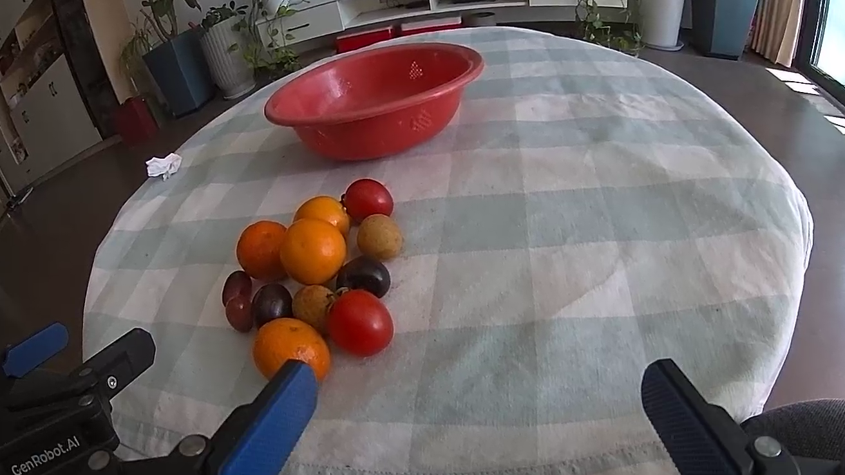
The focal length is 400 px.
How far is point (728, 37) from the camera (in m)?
1.642
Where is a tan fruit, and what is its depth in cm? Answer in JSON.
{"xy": [380, 236], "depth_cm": 22.2}
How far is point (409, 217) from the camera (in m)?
0.262
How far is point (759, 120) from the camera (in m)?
1.268
